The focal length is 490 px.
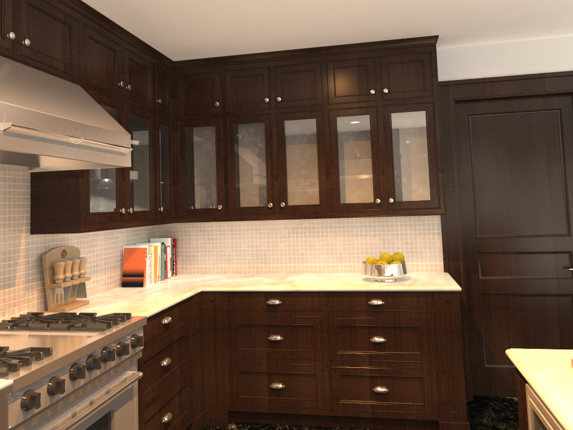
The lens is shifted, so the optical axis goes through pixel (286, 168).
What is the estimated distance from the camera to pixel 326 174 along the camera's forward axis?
3.57 meters

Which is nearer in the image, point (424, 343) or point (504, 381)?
point (424, 343)

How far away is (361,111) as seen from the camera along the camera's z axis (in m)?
3.55

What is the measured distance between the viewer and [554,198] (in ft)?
11.9

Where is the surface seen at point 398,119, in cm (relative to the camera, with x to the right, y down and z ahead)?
(79, -34, 349)

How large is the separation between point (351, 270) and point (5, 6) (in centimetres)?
280

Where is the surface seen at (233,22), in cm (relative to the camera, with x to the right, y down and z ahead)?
(-33, -91, 308)

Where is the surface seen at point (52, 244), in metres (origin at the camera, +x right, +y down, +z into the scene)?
(-1.34, 0.44, 2.83)

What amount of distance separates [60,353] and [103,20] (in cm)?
189

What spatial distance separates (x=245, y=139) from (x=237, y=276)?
1060mm

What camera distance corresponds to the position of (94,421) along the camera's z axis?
2097 mm

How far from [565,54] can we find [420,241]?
67.4 inches

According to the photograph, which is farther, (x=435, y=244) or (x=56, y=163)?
(x=435, y=244)

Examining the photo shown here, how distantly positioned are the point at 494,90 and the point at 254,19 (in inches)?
73.9

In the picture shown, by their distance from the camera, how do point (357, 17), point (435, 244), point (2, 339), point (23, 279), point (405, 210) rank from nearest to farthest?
point (2, 339)
point (23, 279)
point (357, 17)
point (405, 210)
point (435, 244)

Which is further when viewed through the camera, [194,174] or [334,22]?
[194,174]

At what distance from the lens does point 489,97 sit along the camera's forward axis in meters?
3.67

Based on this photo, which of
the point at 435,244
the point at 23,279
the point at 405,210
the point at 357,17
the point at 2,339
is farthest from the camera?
the point at 435,244

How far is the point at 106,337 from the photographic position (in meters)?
2.12

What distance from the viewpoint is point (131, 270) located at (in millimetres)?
3486

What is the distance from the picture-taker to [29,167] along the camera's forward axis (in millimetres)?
2560

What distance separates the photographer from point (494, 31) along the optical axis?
11.2 feet

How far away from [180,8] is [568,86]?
275 cm
